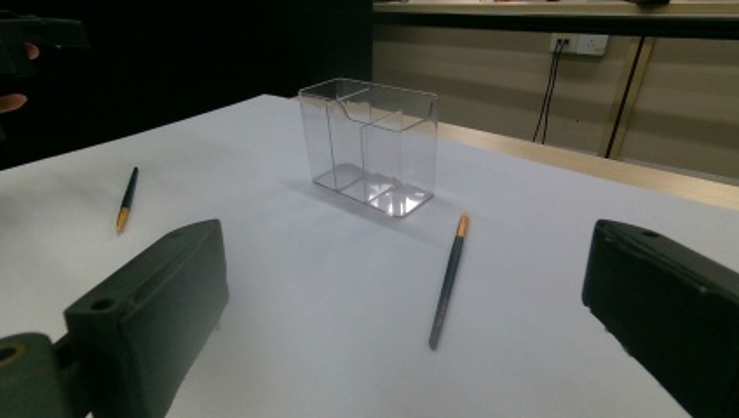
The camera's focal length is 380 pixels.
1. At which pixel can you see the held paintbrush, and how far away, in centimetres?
No held paintbrush visible.
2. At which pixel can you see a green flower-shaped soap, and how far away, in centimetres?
No green flower-shaped soap visible.
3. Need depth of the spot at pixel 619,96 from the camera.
Approx. 128.3 cm.
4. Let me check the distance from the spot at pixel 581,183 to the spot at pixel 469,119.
Approx. 134.8 cm.
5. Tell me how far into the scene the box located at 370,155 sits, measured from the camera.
Approx. 33.4 cm.
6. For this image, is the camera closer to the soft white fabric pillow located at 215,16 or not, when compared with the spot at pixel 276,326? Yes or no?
Soft white fabric pillow not visible.
